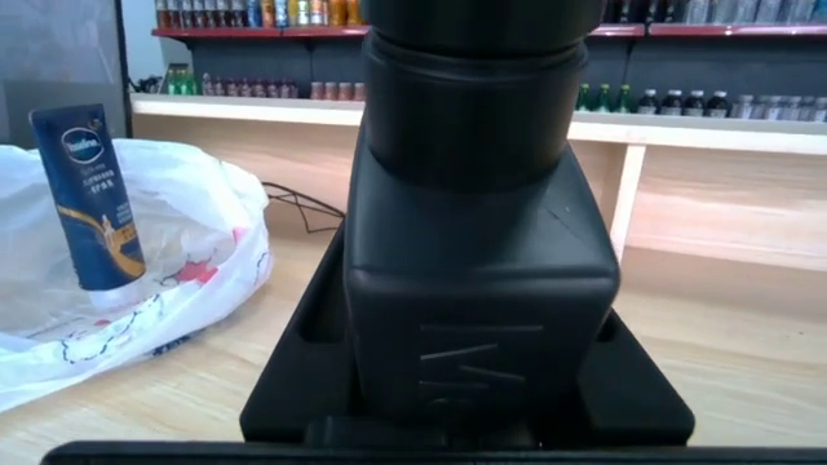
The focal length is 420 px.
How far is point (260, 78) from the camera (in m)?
2.156
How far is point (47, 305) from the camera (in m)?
0.430
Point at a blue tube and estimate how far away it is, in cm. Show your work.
Position in the image: (79, 156)
Edge pixels: (64, 108), (114, 288)
Apparent size = sqrt((114 - 64)^2 + (288 - 108)^2) = 187 px
Actual size ≈ 17.4 cm
Depth = focal length * actual size / apparent size = 420 * 17.4 / 187 = 39.1 cm
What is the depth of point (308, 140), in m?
0.685
